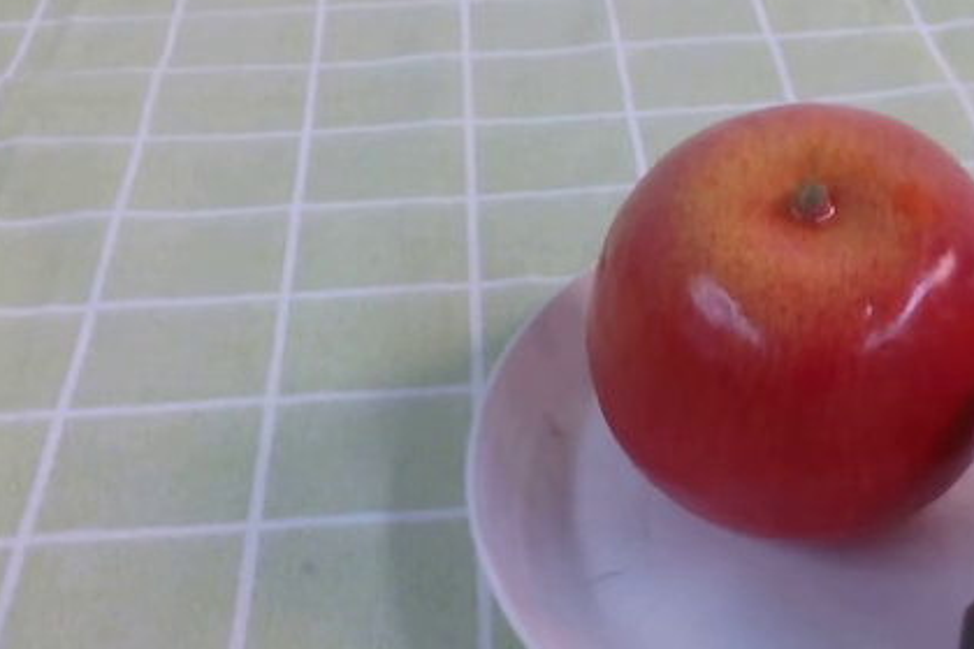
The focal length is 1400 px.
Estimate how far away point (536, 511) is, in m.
0.29
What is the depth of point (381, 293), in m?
0.36
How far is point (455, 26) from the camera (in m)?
0.46
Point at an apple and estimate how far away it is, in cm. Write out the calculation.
Location: (803, 318)
Endpoints: (760, 536), (846, 107)
Apparent size = sqrt((846 - 760)^2 + (536 - 107)^2) = 438 px
True size: about 8.0 cm
Distance = focal length * true size / apparent size = 1400 * 8.0 / 438 = 25.6 cm
